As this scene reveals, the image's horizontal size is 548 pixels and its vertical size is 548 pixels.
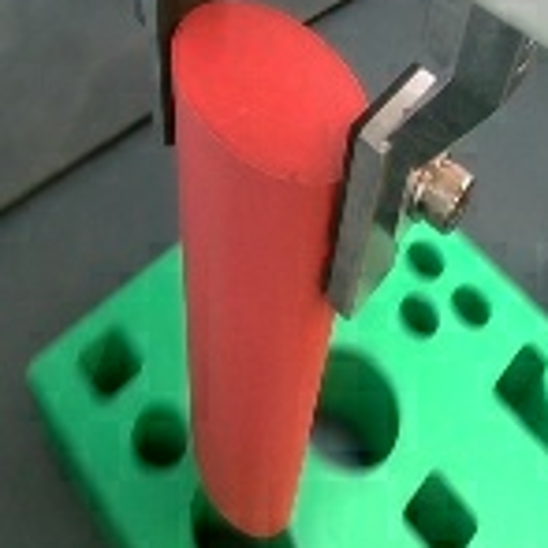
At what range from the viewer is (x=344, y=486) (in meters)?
0.269

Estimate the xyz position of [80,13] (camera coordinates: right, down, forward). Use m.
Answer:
(-0.133, -0.135, 0.396)

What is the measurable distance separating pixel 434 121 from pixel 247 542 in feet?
0.749

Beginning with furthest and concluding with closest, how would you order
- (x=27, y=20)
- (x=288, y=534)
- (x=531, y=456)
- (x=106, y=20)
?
1. (x=106, y=20)
2. (x=27, y=20)
3. (x=531, y=456)
4. (x=288, y=534)

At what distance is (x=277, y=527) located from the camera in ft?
0.754

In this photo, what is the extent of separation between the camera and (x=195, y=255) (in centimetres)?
14.6

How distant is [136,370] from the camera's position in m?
0.304

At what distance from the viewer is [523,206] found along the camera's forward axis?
453mm

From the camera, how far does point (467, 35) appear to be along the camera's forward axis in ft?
0.322

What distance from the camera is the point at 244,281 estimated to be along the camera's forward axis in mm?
139

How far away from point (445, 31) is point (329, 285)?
0.052 meters

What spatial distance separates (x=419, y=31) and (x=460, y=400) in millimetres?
326

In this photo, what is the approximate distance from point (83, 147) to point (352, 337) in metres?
0.221

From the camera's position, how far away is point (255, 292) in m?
0.140

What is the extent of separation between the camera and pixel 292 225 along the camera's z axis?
0.127 metres

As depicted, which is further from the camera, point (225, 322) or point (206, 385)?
point (206, 385)

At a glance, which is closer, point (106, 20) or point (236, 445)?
point (236, 445)

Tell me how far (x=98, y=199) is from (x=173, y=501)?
0.199 m

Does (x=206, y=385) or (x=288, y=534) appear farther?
(x=288, y=534)

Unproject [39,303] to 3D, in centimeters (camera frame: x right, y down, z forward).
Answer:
(-14.5, 1.4, 34.9)

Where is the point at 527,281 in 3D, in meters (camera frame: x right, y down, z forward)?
(0.174, 0.004, 0.417)

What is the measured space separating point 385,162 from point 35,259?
1.010 ft

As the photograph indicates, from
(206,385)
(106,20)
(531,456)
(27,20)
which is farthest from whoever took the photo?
(106,20)
